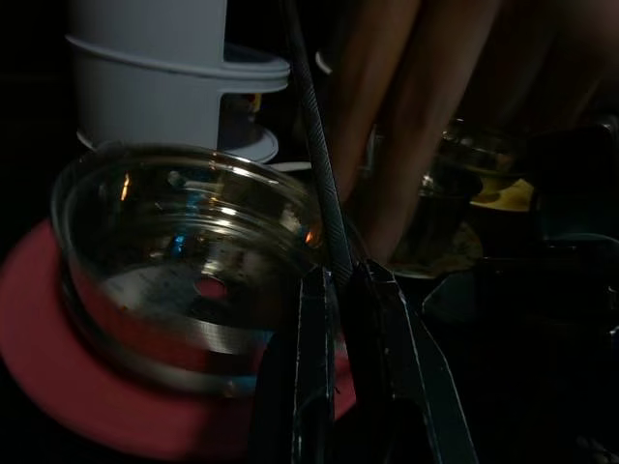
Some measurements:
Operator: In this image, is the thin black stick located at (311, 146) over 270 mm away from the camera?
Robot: no
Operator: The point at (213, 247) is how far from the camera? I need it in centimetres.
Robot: Its depth is about 22.3 cm.
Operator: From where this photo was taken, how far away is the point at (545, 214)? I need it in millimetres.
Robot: Depth: 213 mm.
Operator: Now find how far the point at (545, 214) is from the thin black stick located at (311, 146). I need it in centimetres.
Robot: Close to 16.6 cm.
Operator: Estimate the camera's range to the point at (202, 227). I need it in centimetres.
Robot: 22.5 cm, roughly.
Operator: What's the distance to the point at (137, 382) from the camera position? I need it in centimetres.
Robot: Roughly 14.3 cm from the viewpoint.
